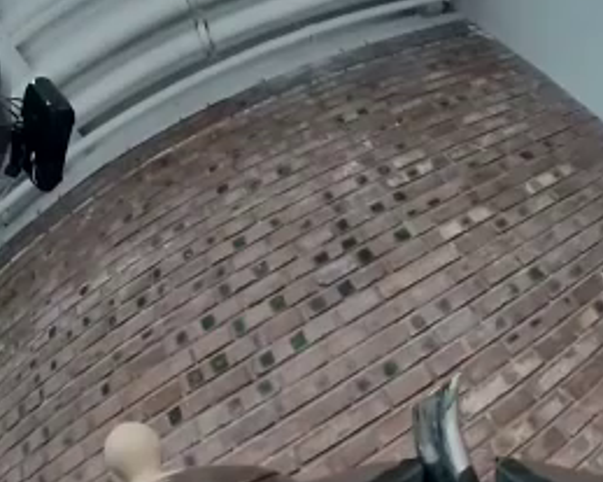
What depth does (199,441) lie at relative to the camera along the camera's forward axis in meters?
0.802

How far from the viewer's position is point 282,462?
716 millimetres

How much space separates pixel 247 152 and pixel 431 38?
970 millimetres

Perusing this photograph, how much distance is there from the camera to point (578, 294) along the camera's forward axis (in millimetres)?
677

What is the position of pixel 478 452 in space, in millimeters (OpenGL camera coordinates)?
(337, -448, -585)

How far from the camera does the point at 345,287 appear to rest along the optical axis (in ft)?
2.918

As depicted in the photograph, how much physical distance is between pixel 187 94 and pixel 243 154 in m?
0.486

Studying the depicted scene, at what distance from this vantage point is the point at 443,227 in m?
0.899

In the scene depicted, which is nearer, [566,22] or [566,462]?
[566,462]

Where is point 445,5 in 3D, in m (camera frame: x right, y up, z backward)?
(0.629, 1.255, -1.590)

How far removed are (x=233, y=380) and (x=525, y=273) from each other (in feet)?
2.546

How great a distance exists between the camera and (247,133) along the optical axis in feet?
4.376

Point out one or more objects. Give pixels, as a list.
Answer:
- lid knob [129,455]

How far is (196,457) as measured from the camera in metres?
0.782

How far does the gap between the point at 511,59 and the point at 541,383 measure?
1.344 metres

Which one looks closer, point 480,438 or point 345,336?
point 480,438

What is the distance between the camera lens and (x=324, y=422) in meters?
0.731

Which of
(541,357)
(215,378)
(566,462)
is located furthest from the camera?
(215,378)
